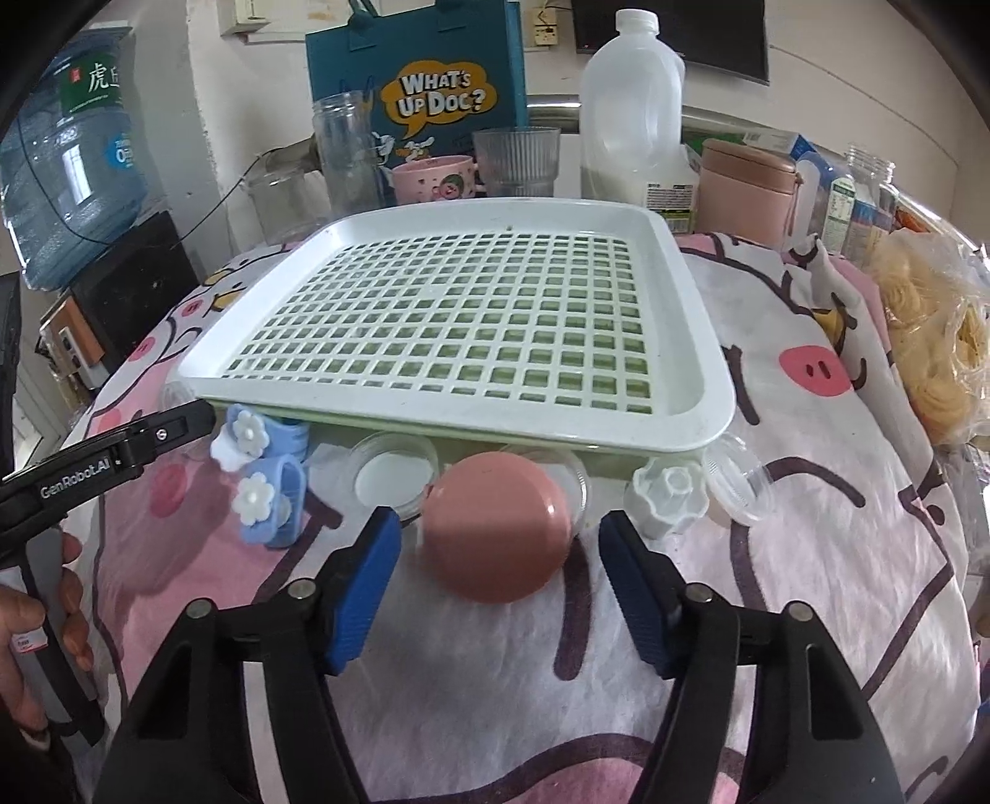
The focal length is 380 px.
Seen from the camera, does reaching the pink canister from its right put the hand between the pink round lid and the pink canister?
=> No.
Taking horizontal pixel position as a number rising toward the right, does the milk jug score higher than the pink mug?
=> Yes.
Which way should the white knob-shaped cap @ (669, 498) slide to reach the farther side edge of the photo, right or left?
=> Left.
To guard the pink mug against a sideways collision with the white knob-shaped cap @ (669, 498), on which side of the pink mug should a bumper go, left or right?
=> Right.
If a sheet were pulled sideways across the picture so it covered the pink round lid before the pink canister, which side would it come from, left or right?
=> Left.
